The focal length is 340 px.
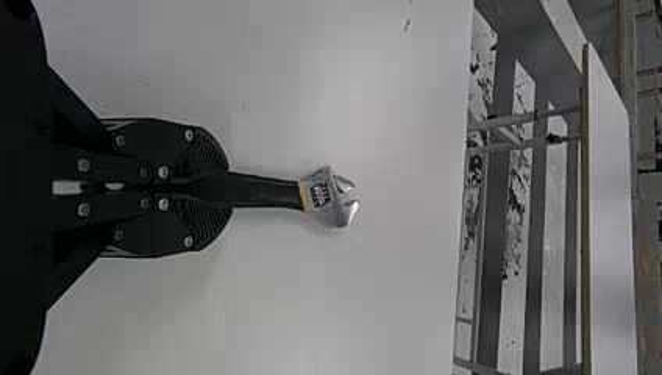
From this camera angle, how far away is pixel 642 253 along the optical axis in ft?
17.579

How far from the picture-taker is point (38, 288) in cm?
11.3

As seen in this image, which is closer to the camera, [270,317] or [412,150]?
[270,317]

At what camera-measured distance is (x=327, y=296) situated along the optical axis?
27.9cm

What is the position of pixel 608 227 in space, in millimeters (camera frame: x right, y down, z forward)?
(789, 120, 975)

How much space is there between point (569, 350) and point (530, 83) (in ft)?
7.669

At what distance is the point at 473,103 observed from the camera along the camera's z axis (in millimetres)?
2077

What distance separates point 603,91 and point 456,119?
0.942m

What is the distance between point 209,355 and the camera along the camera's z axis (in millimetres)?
214

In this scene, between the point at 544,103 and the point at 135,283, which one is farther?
the point at 544,103

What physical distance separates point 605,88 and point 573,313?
9.374ft

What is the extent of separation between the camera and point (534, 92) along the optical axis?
2794 mm

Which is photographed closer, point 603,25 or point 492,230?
point 492,230

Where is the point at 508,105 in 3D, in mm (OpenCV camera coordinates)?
(1234, -579, 2422)

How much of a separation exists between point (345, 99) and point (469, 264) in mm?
1826

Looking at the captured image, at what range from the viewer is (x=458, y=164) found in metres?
0.430

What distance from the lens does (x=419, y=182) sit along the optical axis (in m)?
0.372

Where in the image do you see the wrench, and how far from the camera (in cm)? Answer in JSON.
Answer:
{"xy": [331, 200], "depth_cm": 26.5}
